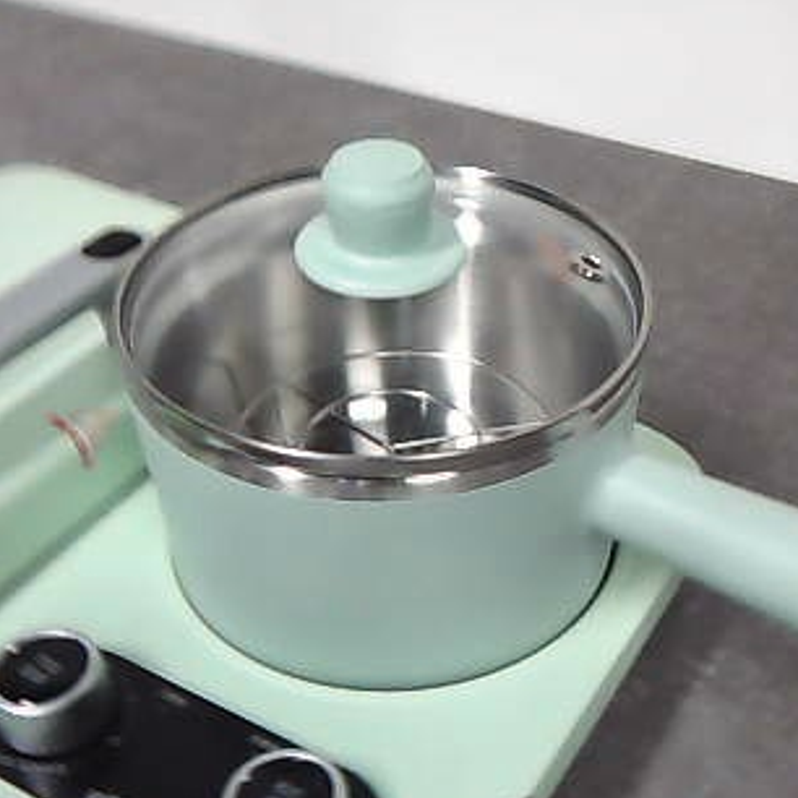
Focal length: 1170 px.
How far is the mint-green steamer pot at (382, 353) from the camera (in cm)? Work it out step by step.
Real span ≈ 15.7 cm
Opposite edges: (473, 170), (521, 655)
Span in the image = √((521 - 473)² + (655 - 170)²) = 487 px
Distance from the camera = focal length × real span / span in the image = 1170 × 15.7 / 487 = 37.7 cm
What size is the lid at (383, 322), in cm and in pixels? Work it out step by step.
Real span ≈ 15.7 cm
Opposite edges: (130, 392), (629, 256)
Span in the image = √((629 - 130)² + (392 - 256)²) = 517 px
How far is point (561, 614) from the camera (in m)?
0.370
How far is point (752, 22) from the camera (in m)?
0.669
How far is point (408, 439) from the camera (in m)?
0.405
